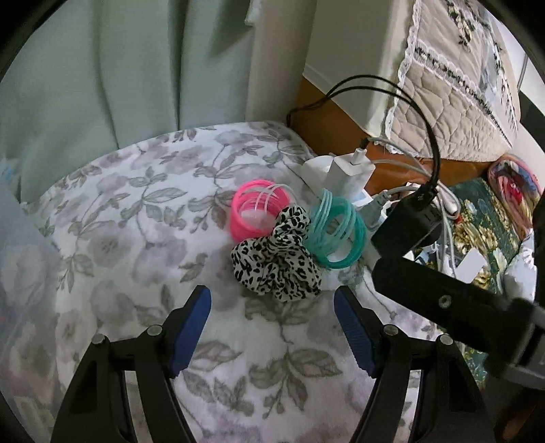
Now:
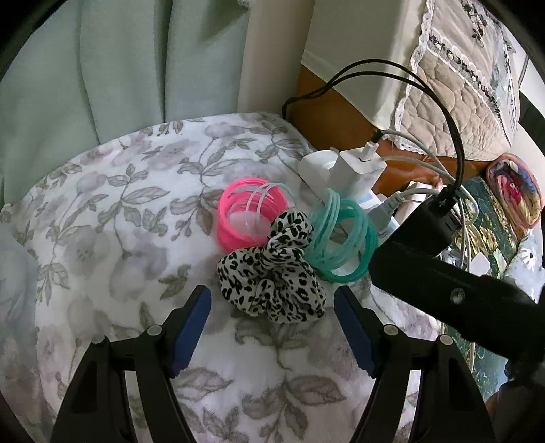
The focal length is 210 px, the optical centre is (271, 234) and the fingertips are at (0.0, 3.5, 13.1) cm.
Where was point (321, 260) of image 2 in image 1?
[316, 246]
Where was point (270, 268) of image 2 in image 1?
[275, 253]
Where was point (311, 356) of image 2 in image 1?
[310, 331]
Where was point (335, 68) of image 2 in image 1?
[332, 82]
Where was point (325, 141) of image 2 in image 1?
[325, 147]
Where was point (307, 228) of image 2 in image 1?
[305, 220]
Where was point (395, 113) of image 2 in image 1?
[385, 121]
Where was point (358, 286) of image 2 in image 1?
[352, 273]
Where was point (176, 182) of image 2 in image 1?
[193, 183]
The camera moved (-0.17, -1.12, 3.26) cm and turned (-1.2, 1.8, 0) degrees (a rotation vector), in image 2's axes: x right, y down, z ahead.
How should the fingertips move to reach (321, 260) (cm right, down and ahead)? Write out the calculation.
Match in image 1: (316, 246)
Lens distortion: small
Without the rotation = (316, 246) rotated by (1.2, -1.8, 0) degrees = (309, 242)
Parallax in y = 242 − 260 = -18 px
Pixels from centre = 242 − 234 = 8 px
Depth = (focal length × move down − pixels from centre × move ahead) / parallax = (210 × (-1.12) − 8 × 3.26) / (-18) = (-235.2 − 26.08) / (-18) = -261.28 / (-18) = 14.5 cm
Right of the camera = (x − centre x) × depth / focal length = (321 − 271) × 14.5 / 210 = 3.5 cm
Down from the camera = (y − centre y) × depth / focal length = (260 − 234) × 14.5 / 210 = 1.8 cm
From the fingertips = (right, down, depth) − fingertips = (3.5, 1.8, 14.5) − (0.0, 3.5, 13.1) = (3.5, -1.7, 1.4) cm
Would the fingertips close on that exact spot? no
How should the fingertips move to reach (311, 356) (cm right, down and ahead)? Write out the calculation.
Match in image 1: (310, 331)
Lens distortion: too large to triangulate
Depth ≈ 14.1 cm
Right of the camera ≈ 3.1 cm
Down from the camera ≈ 9.5 cm
From the fingertips = (right, down, depth) − fingertips = (3.1, 9.5, 14.1) − (0.0, 3.5, 13.1) = (3.1, 6.0, 1.0) cm
Would the fingertips close on that exact spot? no
